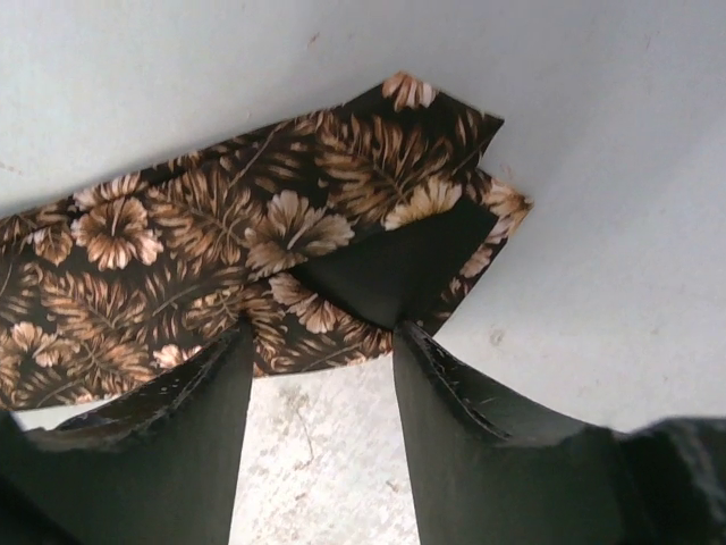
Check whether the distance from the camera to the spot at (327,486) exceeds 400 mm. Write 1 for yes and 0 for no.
0
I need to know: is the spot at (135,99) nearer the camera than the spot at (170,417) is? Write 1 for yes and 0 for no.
0
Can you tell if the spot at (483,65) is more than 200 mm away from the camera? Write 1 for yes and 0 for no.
0
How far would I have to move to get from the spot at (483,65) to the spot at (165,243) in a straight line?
About 92 mm.
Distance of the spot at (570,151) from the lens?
About 127 mm.
